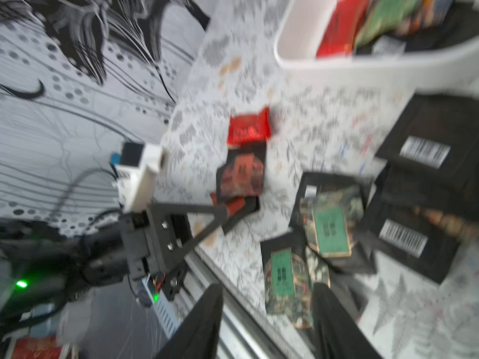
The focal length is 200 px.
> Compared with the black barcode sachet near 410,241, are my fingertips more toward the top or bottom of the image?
Bottom
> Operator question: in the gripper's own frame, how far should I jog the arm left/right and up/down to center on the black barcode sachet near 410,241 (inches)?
Right by 5.3 in and down by 1.8 in
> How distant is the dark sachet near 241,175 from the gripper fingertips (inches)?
10.0 in
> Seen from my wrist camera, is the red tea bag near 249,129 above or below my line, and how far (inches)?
Up by 0.3 in
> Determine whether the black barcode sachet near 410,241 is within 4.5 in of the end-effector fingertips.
No
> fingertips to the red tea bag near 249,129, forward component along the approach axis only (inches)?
10.9 in
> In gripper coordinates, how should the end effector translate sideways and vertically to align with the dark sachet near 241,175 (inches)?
Left by 1.8 in and down by 2.3 in
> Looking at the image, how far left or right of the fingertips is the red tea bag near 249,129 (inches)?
Left by 1.3 in
